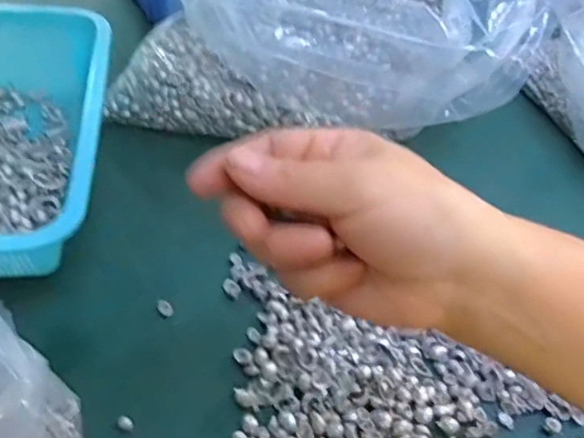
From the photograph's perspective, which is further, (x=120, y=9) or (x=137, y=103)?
(x=120, y=9)

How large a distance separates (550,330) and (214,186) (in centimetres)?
14.2

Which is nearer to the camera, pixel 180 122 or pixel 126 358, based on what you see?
pixel 126 358

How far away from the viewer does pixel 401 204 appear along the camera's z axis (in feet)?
0.730

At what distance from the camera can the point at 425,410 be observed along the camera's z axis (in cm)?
37.3

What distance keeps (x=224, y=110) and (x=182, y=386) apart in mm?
225

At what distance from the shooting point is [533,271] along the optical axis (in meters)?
0.229

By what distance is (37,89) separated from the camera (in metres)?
0.515

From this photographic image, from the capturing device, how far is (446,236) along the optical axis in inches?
8.82

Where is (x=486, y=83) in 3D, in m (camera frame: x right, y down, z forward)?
(0.160, -0.113, 0.486)

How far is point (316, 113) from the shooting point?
1.534 feet

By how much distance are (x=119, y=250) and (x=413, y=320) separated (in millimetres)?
249

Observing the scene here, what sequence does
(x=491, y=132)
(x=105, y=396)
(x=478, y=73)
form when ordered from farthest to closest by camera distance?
(x=491, y=132), (x=478, y=73), (x=105, y=396)

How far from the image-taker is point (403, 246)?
22.7 centimetres

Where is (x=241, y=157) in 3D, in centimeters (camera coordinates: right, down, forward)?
(-2.1, -2.5, 23.4)

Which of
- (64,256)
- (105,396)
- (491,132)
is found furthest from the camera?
(491,132)

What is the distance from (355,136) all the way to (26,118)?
35.7 cm

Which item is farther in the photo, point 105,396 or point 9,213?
point 9,213

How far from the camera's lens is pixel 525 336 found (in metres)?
0.238

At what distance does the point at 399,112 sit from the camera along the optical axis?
1.557ft

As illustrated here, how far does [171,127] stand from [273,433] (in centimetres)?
27.2

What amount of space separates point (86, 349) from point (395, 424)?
0.198m

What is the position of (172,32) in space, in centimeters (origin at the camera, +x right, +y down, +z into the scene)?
(-10.8, -16.8, 50.4)
